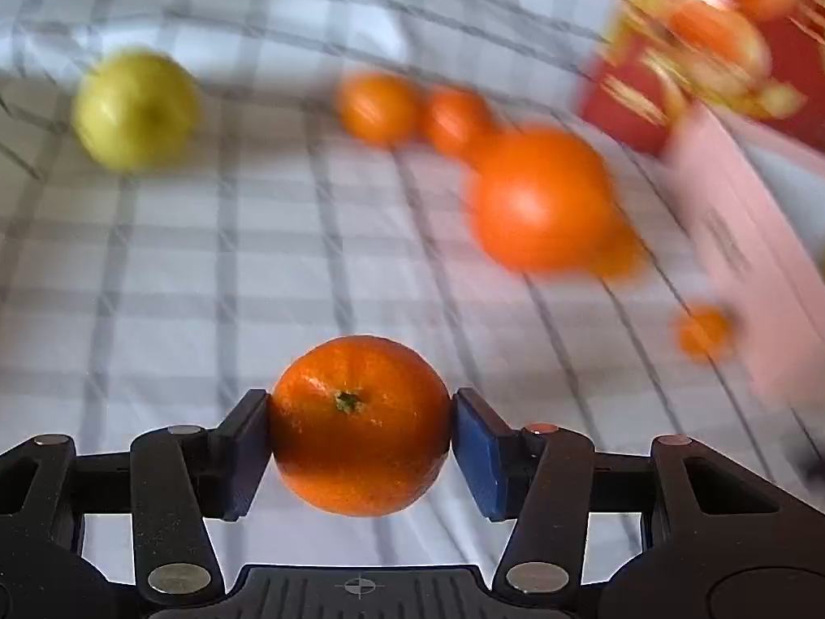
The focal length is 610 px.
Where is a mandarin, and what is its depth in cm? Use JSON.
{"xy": [360, 424], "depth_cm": 12.3}
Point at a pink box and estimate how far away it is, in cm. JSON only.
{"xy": [762, 240], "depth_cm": 27.4}
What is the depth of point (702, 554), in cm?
6.0
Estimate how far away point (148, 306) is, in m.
0.226
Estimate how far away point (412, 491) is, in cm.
12.9
